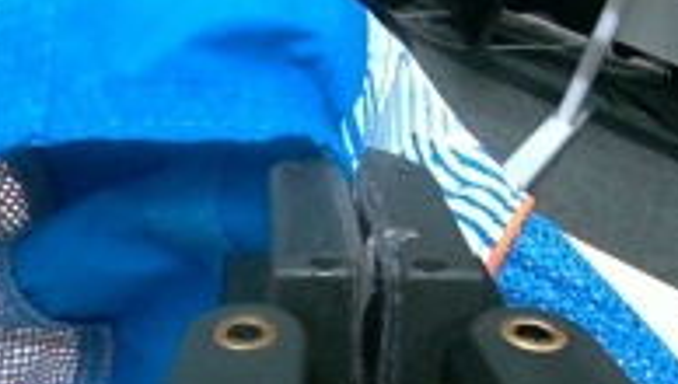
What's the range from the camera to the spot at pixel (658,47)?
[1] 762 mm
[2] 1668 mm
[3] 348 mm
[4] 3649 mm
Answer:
[2] 1668 mm
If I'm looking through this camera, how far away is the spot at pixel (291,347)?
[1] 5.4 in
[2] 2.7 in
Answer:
[2] 2.7 in
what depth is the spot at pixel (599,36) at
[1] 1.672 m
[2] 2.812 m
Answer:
[1] 1.672 m
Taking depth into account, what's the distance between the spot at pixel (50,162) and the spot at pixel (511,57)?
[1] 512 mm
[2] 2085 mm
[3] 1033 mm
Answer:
[2] 2085 mm
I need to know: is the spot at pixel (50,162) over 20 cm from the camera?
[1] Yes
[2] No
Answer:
[2] No
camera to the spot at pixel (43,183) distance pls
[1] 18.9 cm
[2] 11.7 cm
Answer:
[2] 11.7 cm
